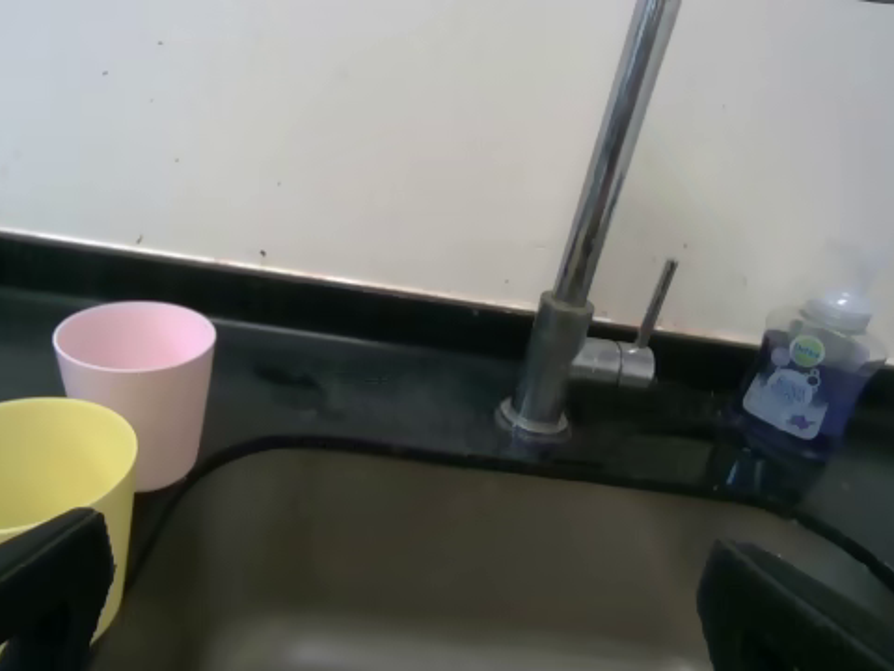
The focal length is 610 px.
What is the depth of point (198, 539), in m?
0.301
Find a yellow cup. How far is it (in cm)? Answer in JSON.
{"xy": [28, 457], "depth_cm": 24.8}
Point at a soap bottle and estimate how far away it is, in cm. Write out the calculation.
Pixel: (820, 360)
Edge pixels: (782, 452), (845, 289)
Apparent size = √((845 − 782)² + (452 − 289)²) = 175 px
Actual size ≈ 12.8 cm
Distance from the camera = focal length × actual size ÷ apparent size = 610 × 12.8 ÷ 175 = 44.6 cm
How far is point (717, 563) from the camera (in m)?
0.093
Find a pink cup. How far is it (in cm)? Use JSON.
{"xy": [133, 345], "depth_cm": 32.9}
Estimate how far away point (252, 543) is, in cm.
30.3
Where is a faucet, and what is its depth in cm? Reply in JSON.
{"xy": [567, 355], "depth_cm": 40.6}
